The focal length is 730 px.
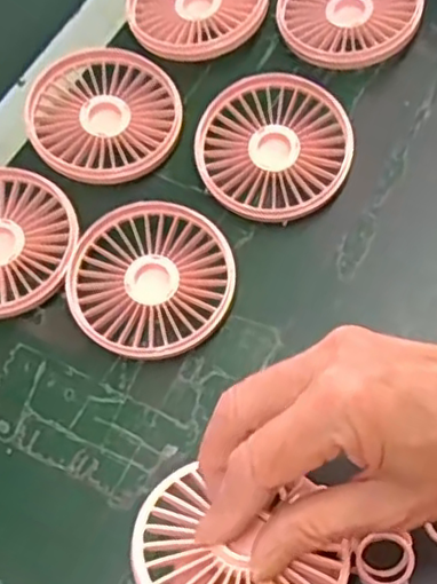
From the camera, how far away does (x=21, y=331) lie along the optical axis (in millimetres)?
411

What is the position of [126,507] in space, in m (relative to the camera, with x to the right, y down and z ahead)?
(-0.045, 0.108, 0.358)

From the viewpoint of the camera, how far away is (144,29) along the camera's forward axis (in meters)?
0.486

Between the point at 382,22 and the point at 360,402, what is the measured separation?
0.993 ft

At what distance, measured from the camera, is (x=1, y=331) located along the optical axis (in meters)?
0.411

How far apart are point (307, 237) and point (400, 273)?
0.185ft

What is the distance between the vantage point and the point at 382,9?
0.463 metres

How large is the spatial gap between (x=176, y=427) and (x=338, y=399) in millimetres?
155

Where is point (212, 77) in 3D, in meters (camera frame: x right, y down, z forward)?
(-0.001, -0.127, 0.468)

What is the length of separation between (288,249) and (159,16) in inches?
7.05

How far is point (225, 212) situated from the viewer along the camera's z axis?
0.424m

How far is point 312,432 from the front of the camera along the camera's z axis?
0.238m

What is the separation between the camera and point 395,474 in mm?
244

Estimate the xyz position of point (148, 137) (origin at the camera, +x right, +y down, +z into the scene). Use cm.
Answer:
(-3.9, -8.7, 45.0)

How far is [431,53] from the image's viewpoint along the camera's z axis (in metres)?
0.461

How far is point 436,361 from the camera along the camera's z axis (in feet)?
0.825

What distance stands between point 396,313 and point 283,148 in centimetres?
11.7

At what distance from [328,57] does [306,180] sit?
0.079 meters
